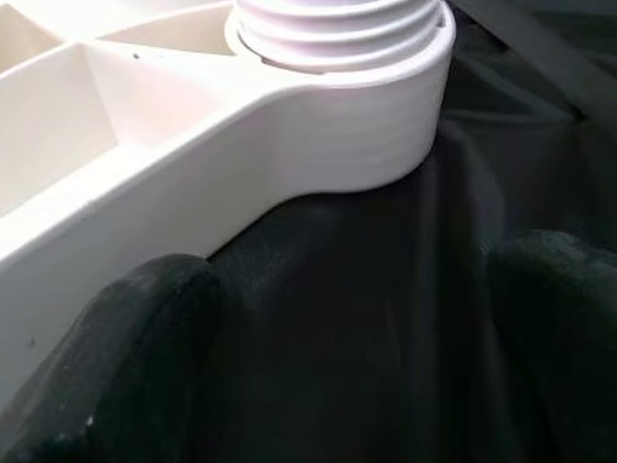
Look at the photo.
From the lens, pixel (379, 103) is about 11 centimeters away.
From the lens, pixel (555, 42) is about 17 centimeters away.
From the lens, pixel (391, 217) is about 12 centimeters away.
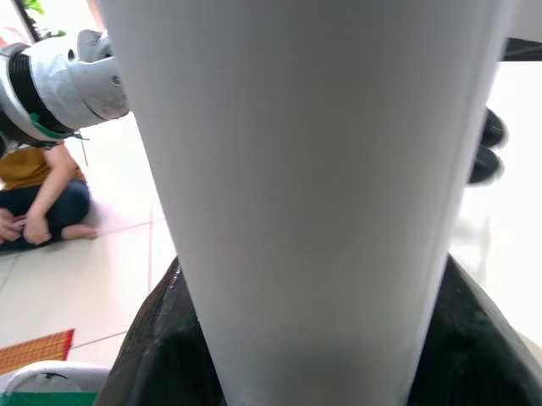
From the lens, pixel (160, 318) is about 6 centimeters away.
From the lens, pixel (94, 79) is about 23 centimeters away.
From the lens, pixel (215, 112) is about 5 centimeters away.
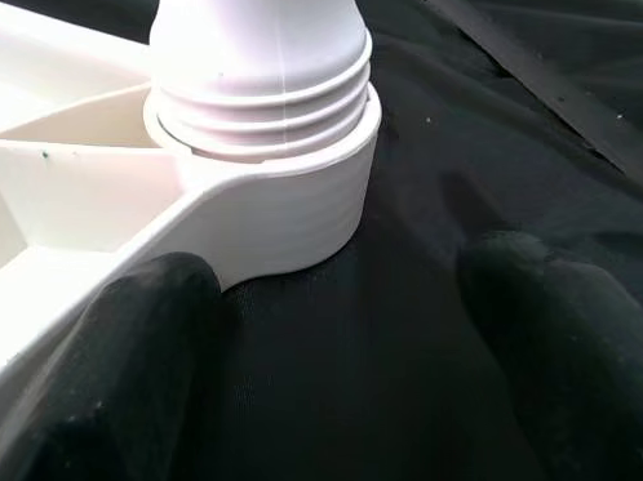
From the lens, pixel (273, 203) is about 11 centimeters away.
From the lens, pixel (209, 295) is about 9 centimeters away.
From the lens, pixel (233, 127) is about 10 centimeters away.
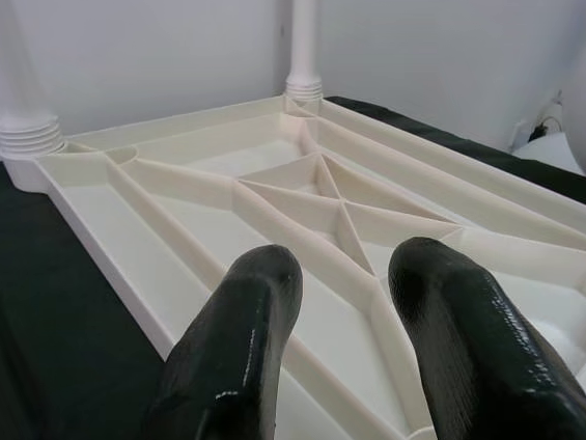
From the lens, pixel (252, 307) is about 7 centimeters away.
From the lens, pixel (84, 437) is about 19 centimeters away.
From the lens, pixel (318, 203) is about 32 centimeters away.
